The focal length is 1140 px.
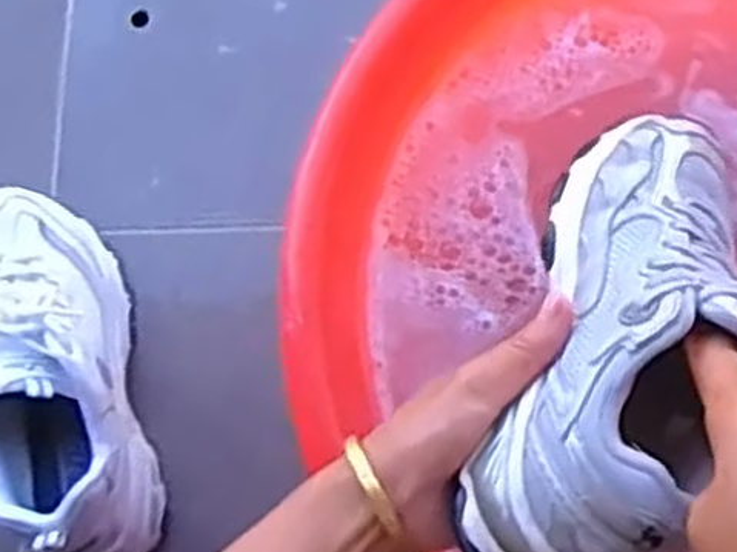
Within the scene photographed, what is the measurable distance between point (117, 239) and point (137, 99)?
9.9 cm

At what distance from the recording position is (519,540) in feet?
1.499

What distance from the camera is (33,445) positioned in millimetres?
716

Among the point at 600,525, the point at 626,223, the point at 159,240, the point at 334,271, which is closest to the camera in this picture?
the point at 600,525

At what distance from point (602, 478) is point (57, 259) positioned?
422 millimetres

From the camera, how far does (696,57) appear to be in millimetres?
672

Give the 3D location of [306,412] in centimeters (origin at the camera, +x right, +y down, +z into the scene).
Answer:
(-3.0, 6.9, 59.1)

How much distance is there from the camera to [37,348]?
68.1cm

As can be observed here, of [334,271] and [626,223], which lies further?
[334,271]

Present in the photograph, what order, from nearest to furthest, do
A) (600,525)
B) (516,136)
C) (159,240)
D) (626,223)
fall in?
1. (600,525)
2. (626,223)
3. (516,136)
4. (159,240)

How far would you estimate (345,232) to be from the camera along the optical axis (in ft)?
2.053

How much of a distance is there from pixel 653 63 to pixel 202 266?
33.8cm

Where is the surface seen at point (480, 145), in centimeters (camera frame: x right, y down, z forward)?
(6.8, -7.8, 67.8)

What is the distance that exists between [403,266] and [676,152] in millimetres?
182

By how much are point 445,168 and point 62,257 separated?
0.247 metres

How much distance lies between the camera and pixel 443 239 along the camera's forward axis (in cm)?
65.8

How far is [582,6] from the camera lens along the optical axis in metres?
0.687

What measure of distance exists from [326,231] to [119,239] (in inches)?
9.02

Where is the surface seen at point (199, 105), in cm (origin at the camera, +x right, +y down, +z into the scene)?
(-11.6, -11.9, 80.8)

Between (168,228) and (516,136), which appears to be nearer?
(516,136)

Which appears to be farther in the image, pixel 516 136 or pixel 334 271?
pixel 516 136

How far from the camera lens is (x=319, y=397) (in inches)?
23.33

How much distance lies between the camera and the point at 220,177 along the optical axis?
812mm
